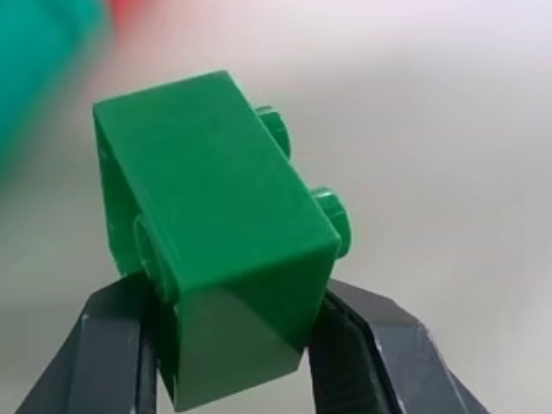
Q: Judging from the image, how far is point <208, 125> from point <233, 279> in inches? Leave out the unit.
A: 1.0
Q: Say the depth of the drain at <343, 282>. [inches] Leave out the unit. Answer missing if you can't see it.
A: missing
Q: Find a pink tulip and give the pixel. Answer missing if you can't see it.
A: missing
